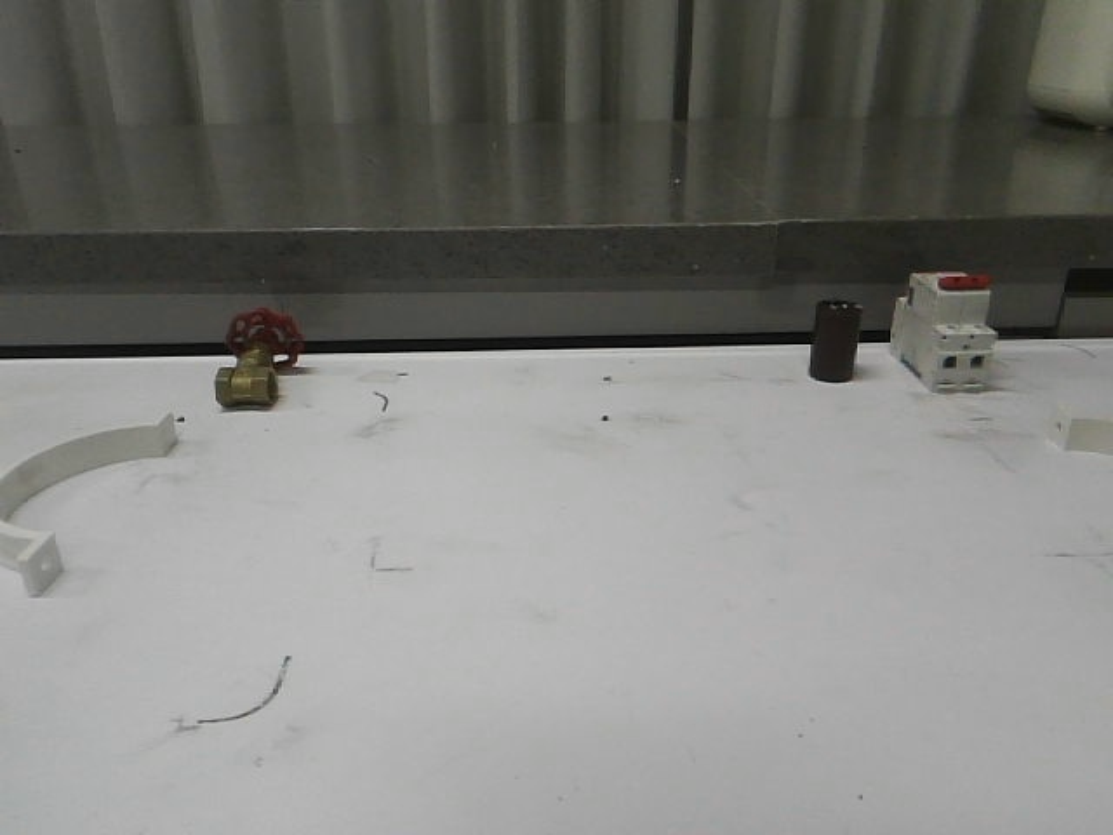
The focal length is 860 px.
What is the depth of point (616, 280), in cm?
63.8
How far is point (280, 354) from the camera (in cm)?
61.6
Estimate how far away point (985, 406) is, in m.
0.559
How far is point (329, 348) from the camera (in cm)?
66.3
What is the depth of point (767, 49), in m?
1.220
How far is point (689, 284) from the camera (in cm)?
64.5
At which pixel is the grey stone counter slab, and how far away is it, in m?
(87, 206), 1.288 m
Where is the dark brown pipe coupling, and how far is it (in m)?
(835, 341), 0.577 m
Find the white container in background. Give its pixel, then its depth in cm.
(1070, 70), 101.4 cm
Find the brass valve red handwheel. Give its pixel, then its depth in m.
(258, 334), 0.602 m
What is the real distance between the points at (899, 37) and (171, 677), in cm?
130.4
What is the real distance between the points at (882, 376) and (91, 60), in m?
1.228
